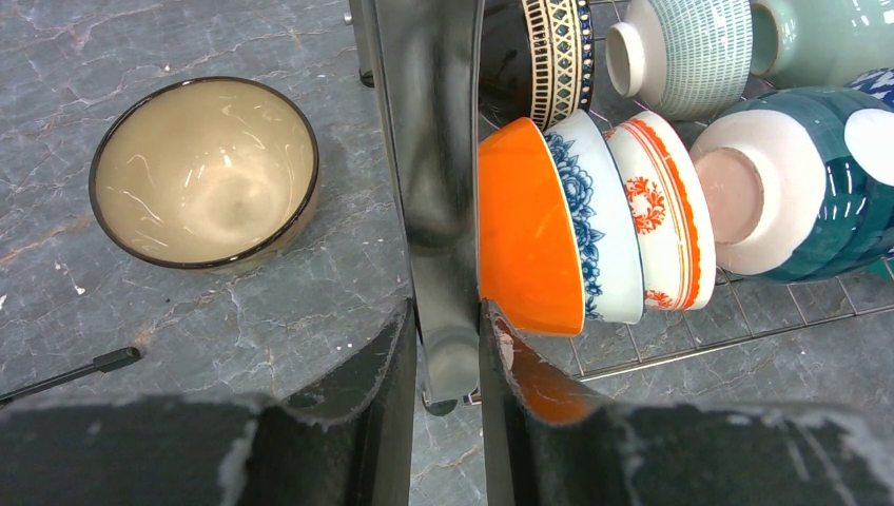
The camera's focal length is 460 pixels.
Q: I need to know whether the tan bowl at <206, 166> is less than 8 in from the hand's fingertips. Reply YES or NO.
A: NO
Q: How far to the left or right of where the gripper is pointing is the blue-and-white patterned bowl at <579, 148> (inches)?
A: right 2.4
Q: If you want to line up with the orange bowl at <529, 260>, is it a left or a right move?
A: right
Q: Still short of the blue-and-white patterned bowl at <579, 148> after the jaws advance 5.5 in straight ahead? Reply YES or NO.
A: NO
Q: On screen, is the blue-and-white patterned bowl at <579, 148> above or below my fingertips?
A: above
